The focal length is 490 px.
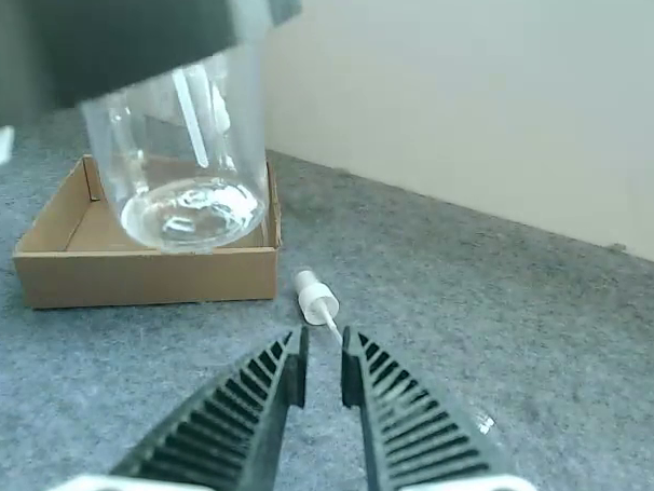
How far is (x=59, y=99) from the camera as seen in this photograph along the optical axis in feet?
0.242

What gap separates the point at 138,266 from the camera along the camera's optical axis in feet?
0.977

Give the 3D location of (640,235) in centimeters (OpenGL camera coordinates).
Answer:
(26.3, 0.8, -40.0)

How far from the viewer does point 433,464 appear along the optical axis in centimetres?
8.1

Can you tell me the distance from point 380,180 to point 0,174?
1.175ft

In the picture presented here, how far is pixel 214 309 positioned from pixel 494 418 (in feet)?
0.594

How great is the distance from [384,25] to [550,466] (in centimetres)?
36.4

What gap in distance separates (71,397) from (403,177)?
1.129 ft

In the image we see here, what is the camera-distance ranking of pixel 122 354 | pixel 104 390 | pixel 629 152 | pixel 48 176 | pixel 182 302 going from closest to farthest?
pixel 104 390 → pixel 122 354 → pixel 182 302 → pixel 629 152 → pixel 48 176

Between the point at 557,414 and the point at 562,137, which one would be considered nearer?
the point at 557,414

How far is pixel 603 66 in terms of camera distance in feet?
1.185

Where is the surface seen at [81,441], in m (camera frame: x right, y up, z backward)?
(-0.115, -0.092, -0.234)

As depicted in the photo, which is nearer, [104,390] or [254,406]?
[254,406]

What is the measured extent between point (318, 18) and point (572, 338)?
1.151ft

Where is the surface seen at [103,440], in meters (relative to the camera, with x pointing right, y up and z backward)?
(-0.106, -0.092, -0.235)

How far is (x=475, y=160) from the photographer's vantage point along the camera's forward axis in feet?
1.453

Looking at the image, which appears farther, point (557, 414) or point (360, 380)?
point (557, 414)

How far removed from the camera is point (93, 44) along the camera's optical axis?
73 millimetres

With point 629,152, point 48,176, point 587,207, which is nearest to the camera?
point 629,152

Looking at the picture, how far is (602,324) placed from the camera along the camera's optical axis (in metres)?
0.329

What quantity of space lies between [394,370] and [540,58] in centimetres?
35.9

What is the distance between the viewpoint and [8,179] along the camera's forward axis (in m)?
0.453

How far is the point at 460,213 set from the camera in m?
0.451
